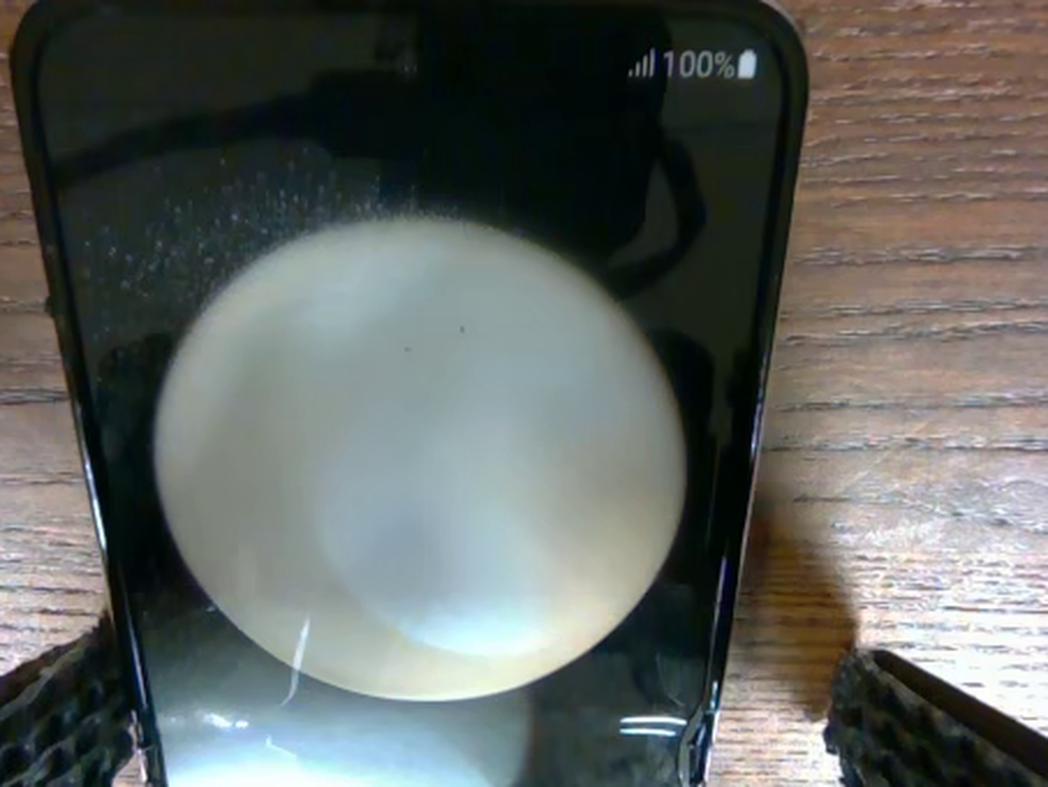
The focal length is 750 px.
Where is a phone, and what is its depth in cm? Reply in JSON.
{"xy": [572, 123], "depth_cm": 7.2}
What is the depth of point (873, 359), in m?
0.085
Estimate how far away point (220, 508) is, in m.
0.082
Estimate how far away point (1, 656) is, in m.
0.097
